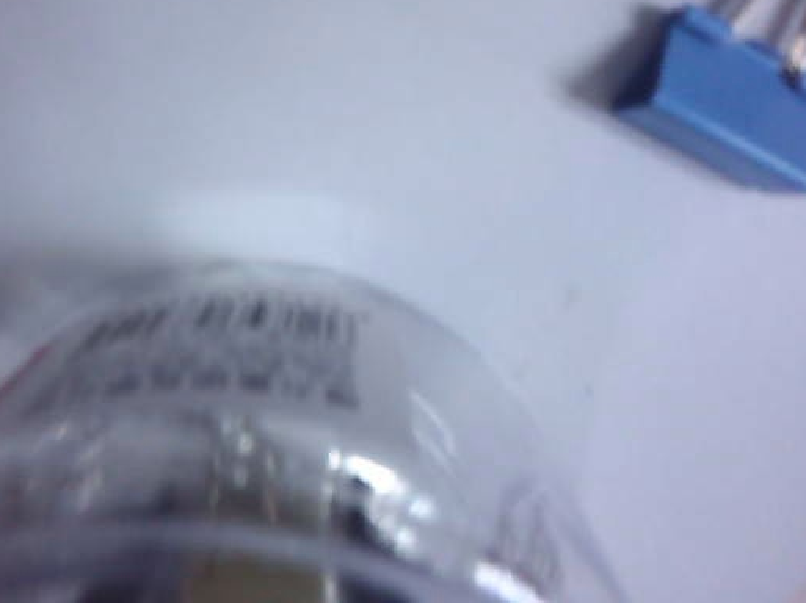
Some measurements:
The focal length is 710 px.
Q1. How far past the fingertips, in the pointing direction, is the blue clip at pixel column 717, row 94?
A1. 2.5 cm

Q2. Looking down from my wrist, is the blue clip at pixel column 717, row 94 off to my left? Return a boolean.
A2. false

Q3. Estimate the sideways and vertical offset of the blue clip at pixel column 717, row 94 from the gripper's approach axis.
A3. right: 5.9 cm, up: 5.0 cm

